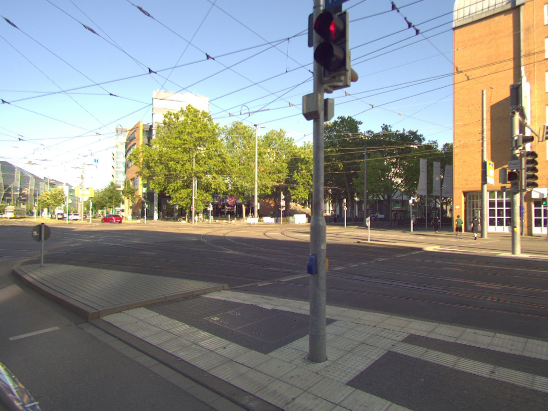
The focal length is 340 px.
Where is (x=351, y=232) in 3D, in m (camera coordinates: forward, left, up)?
(35.03, -7.98, -2.63)

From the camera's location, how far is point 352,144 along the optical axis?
6190 cm

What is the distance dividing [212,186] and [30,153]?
34960 millimetres

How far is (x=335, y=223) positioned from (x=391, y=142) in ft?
55.8

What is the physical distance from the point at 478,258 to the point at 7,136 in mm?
22665

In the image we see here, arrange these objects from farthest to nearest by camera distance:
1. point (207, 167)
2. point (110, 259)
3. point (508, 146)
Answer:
point (207, 167) > point (508, 146) > point (110, 259)

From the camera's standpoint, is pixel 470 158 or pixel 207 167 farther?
pixel 207 167

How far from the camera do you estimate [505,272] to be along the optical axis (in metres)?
8.54

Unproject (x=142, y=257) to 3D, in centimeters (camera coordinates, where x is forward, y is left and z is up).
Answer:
(1130, 433, -165)

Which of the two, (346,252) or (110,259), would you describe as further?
(346,252)

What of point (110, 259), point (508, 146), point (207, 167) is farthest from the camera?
point (207, 167)

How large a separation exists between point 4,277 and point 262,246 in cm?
994

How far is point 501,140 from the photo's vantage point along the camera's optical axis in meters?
30.0

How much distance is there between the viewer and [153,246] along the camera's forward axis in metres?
15.7

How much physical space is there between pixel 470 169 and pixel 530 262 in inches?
948

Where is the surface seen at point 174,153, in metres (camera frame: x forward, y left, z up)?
(55.62, 16.14, 8.20)

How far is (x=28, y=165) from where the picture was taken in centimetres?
2920

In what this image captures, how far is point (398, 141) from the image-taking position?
60736mm

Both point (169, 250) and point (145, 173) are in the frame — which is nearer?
point (169, 250)

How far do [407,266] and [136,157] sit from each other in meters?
59.6

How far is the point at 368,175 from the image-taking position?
4808 cm

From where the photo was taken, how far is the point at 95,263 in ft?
32.7

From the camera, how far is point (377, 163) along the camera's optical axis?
46760 mm
